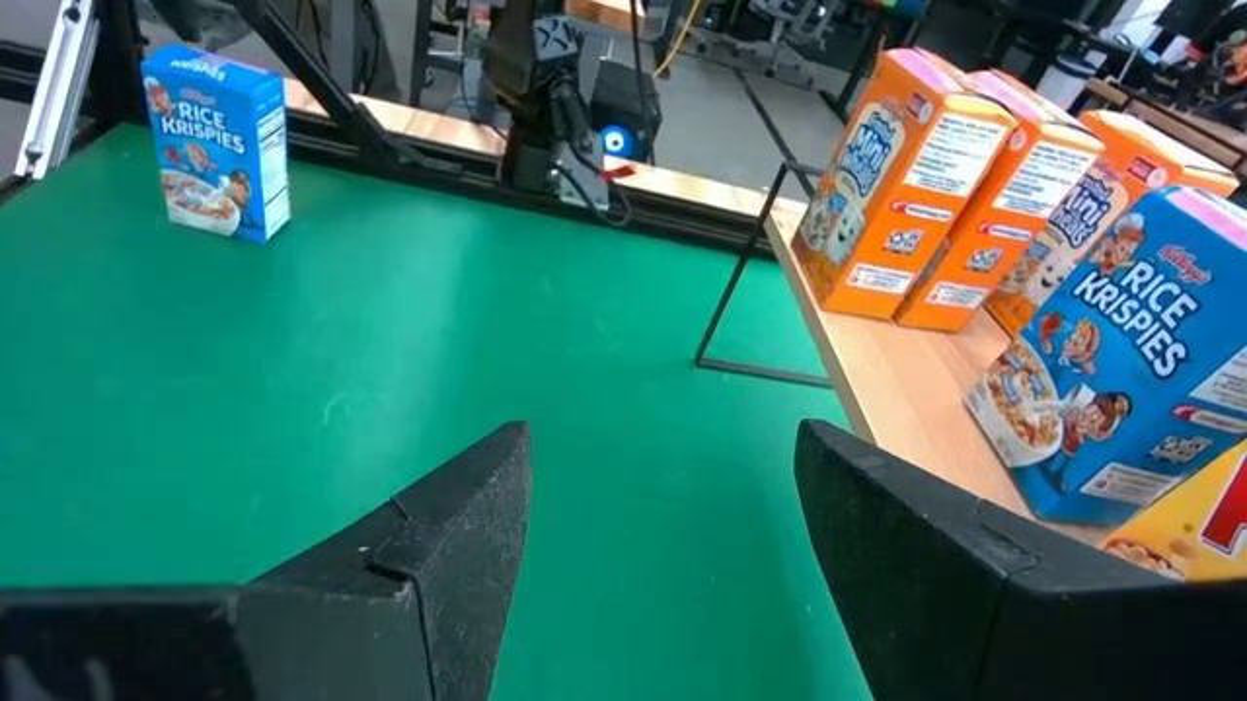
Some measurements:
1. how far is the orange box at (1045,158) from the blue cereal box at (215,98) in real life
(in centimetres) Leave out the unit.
49.5
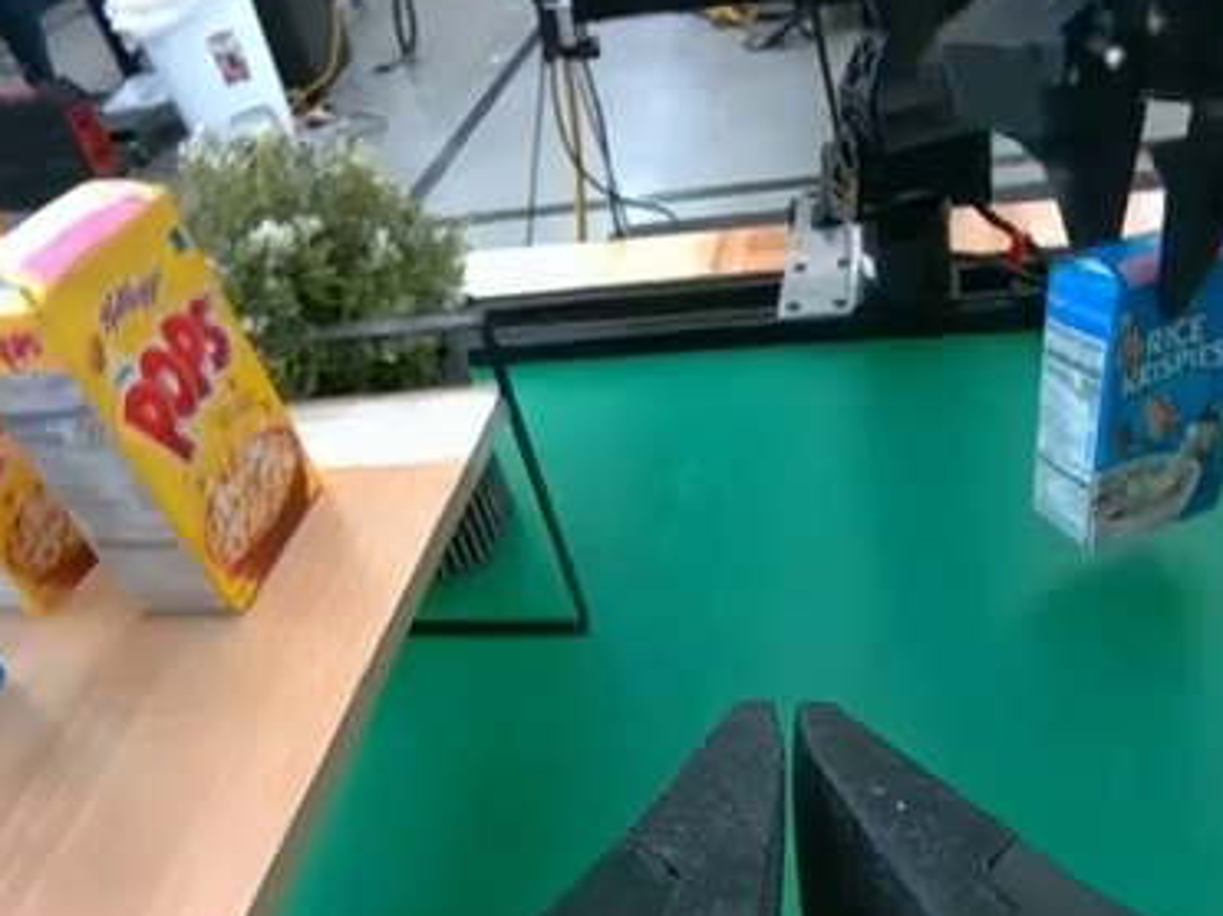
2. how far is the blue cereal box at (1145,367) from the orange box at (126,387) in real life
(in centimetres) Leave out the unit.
36.7
